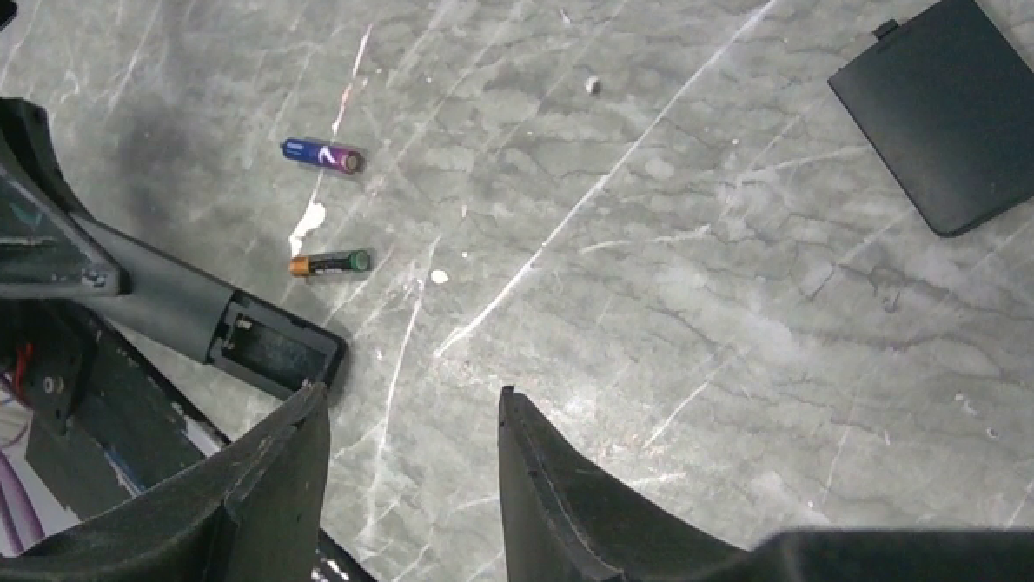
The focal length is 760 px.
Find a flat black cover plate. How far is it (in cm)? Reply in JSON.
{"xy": [961, 112], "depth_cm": 19.6}
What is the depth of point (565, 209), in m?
0.27
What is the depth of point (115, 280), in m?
0.34
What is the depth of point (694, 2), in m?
0.25
